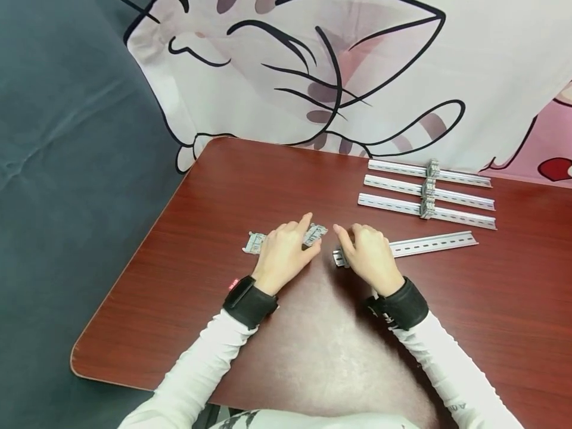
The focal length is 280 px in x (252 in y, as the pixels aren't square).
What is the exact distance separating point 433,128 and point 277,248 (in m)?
0.456

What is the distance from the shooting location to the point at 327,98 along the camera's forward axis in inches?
23.53

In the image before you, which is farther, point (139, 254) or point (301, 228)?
point (139, 254)

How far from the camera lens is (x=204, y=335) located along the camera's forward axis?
0.389m

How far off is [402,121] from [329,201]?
0.248 meters

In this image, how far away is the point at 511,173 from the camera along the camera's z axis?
0.645m

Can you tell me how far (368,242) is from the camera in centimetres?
41.6

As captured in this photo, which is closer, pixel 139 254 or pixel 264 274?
pixel 264 274

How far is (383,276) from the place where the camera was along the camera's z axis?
38.7 cm

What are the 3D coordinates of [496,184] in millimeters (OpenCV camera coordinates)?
(512, -82, 650)

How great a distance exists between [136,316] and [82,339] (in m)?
0.077

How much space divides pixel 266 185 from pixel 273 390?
43.8 centimetres

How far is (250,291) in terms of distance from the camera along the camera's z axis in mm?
386

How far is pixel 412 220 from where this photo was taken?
596mm

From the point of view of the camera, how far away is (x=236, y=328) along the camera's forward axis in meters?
0.383

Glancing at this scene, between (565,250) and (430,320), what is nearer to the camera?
(430,320)

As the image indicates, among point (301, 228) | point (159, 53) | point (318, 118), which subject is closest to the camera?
point (301, 228)

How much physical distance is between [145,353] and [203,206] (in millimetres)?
309

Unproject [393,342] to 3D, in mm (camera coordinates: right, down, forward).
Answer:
(175, 230, 447)

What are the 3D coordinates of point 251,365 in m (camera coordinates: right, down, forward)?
(-0.052, 0.257, 0.441)

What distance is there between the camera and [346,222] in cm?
60.0

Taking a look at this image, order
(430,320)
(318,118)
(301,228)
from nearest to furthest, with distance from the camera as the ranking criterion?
(430,320) → (301,228) → (318,118)

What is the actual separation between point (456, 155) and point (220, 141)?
592 millimetres
